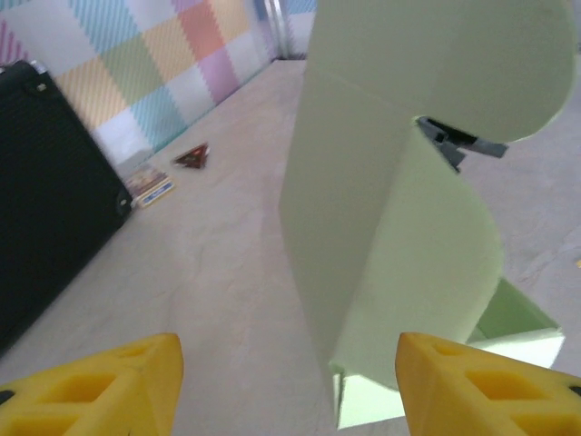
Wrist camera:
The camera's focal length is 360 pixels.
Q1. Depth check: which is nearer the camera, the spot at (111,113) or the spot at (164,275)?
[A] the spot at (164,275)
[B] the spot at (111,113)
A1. [A] the spot at (164,275)

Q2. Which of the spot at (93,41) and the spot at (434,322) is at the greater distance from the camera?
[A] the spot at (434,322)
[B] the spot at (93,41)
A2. [B] the spot at (93,41)

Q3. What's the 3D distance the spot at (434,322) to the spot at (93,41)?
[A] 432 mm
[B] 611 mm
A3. [B] 611 mm

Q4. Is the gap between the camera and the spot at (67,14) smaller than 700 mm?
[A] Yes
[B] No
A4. [A] Yes

